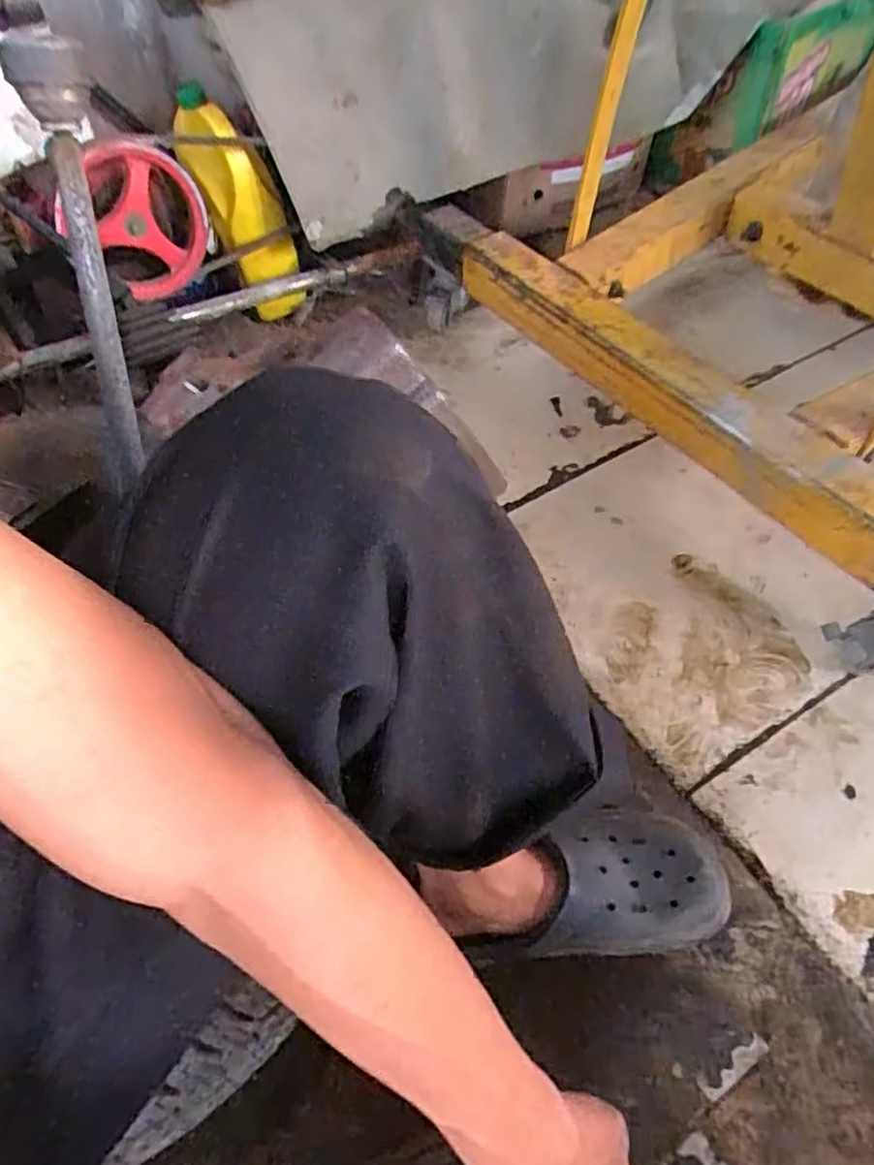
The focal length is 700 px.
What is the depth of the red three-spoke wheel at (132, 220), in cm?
94.0
